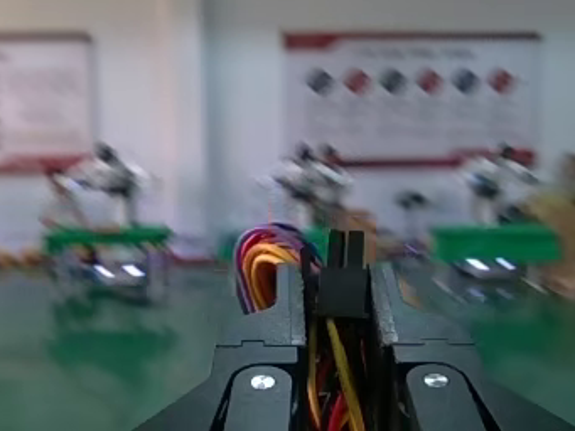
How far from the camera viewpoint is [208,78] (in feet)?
22.52

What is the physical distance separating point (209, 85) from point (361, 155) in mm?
1545

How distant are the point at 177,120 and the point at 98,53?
0.92m

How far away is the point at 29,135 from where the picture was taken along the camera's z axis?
681.0 centimetres

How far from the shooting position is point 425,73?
6.93 meters

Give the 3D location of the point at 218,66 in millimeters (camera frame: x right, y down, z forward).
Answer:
(-633, -1350, 6862)

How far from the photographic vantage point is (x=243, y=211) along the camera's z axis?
6963 millimetres

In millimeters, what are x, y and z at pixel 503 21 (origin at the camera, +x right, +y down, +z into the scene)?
(1984, -1779, 6925)

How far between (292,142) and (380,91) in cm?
93.4

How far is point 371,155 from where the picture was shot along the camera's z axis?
22.869 ft

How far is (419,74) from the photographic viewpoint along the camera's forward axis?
273.00 inches

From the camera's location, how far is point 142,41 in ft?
22.31

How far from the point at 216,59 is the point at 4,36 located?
1906mm

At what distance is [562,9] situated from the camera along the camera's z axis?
6.94 metres

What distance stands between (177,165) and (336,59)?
1757 millimetres

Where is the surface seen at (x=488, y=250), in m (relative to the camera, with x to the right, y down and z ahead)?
(1.496, 0.265, 5.488)

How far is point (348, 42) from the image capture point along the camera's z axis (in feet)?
22.61
